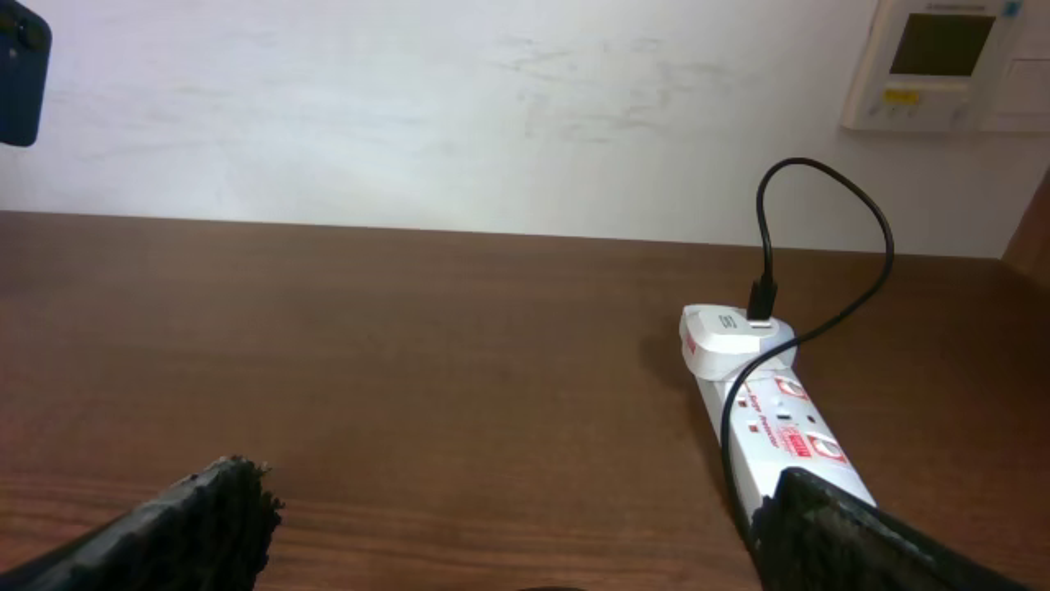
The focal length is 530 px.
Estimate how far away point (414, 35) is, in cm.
52.9
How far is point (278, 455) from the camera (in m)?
0.317
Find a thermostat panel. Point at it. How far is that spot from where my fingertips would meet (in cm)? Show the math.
Where the fingertips would meet: at (519, 489), depth ~ 9.5 cm
Thermostat panel: at (942, 66), depth ~ 50.9 cm
Ahead = object depth - fingertip depth = 50.9 - 9.5 = 41.4 cm
Right of the fingertips ~ 40.8 cm
Down from the fingertips ~ -25.5 cm
Straight-line distance = sqrt(ahead**2 + right**2 + down**2) = sqrt(41.4**2 + 40.8**2 + (-25.5)**2) = 63.5 cm
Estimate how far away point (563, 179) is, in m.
0.596
